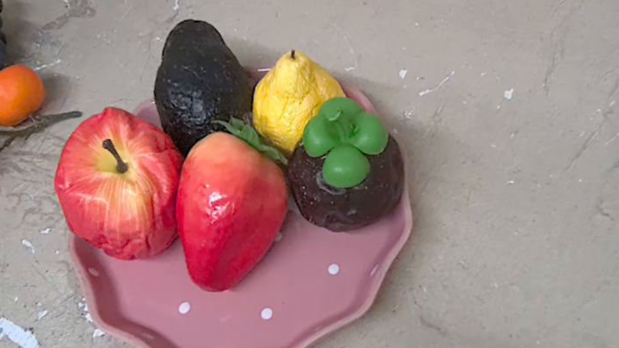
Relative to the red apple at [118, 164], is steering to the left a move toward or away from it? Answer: toward
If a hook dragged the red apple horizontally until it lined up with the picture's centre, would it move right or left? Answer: right
